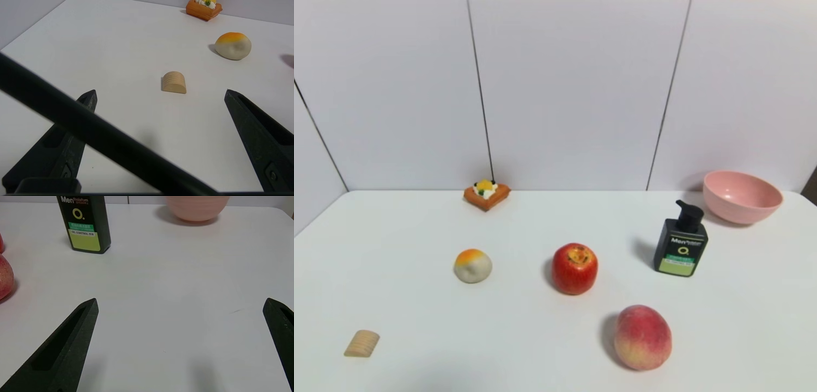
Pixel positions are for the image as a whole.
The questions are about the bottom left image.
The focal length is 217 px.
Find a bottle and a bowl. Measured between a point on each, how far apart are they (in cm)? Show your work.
Bottle: pixel (83, 222), depth ~ 33.3 cm
Bowl: pixel (197, 206), depth ~ 41.9 cm
Gap across the image ~ 20.3 cm
Depth gap = 41.9 - 33.3 = 8.6 cm
Total distance = sqrt(gap across the image**2 + depth gap**2) = sqrt(20.3**2 + 8.6**2) = 22.0 cm
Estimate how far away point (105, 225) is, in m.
0.350
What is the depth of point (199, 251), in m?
0.377
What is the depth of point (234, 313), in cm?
26.2
